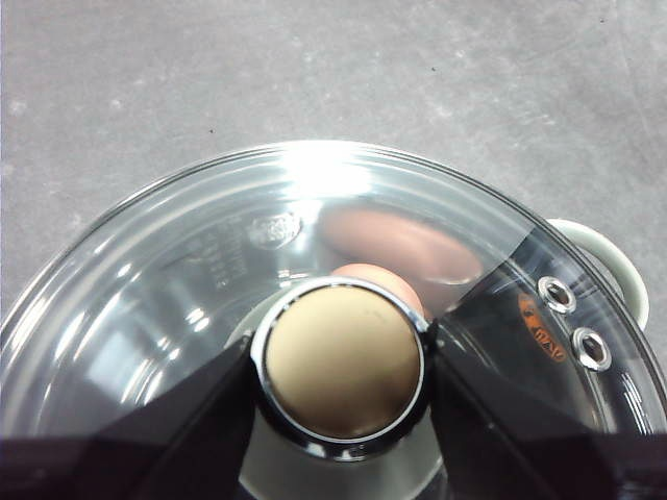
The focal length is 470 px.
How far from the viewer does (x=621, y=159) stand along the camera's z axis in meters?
0.42

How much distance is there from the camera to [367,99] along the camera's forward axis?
44.0 centimetres

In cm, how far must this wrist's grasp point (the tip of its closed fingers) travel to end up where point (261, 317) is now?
2.6

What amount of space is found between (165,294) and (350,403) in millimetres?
133

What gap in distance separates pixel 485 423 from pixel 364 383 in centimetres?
3.1

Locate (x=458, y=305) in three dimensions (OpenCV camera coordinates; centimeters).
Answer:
(5.4, 2.5, 21.8)

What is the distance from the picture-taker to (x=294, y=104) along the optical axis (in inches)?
16.97

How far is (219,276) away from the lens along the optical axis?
0.22 meters

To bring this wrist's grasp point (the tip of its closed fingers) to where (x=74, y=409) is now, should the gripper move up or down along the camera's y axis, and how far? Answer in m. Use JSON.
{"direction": "down", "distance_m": 0.034}

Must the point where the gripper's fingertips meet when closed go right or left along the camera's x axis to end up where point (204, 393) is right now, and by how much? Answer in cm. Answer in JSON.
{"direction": "left", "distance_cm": 2.7}

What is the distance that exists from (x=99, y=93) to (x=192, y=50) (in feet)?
0.32

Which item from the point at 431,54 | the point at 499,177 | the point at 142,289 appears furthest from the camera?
the point at 431,54

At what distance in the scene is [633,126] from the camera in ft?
1.44

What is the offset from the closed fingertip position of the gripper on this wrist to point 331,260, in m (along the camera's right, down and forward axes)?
(-0.004, -0.022, 0.091)

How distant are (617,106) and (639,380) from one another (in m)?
0.36

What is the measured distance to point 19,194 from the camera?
36.6cm

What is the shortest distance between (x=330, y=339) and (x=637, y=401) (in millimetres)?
133

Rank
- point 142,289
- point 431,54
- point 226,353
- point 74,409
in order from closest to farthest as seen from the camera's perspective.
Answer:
point 226,353 < point 74,409 < point 142,289 < point 431,54

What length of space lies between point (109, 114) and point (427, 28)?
0.33m

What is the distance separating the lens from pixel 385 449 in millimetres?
105

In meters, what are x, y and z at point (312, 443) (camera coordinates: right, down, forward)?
(-0.006, 0.042, 0.104)

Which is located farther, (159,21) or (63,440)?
(159,21)

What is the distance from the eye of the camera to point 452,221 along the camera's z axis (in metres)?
0.22

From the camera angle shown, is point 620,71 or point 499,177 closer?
point 499,177

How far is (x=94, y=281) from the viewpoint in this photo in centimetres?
19.2

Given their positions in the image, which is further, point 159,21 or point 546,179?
point 159,21

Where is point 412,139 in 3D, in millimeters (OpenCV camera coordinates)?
(62, -99, 417)
